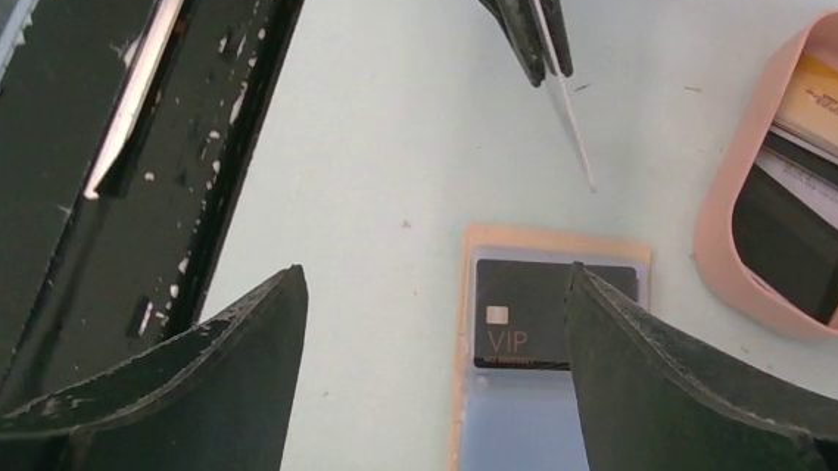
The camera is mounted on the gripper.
State whether the black card at x=519, y=287 appears left or right of the gripper.
Answer:
right
Advance the TCP 0.12 m along its approach direction: would it remain short of the black card at x=519, y=287?
Answer:
No.
